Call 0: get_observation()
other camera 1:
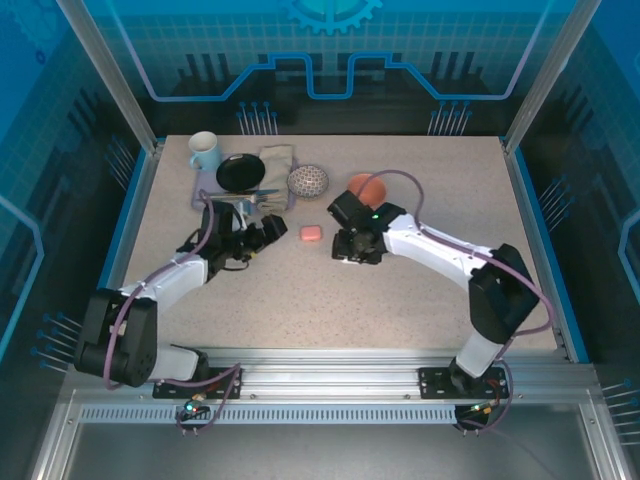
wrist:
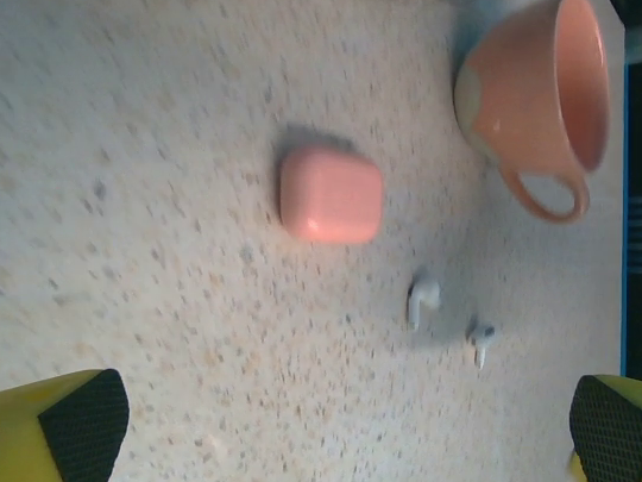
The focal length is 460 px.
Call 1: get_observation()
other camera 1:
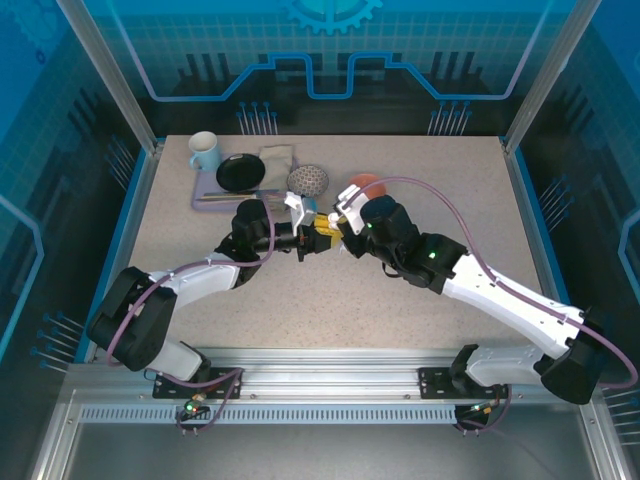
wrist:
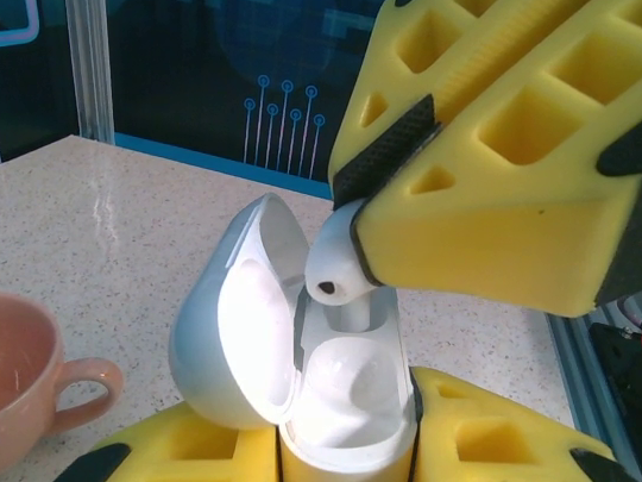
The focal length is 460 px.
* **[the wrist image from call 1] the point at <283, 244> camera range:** 9.3 centimetres
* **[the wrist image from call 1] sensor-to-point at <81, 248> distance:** 49.2 centimetres
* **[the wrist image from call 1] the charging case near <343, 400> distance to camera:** 7.3 centimetres
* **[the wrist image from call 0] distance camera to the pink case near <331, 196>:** 20.7 centimetres
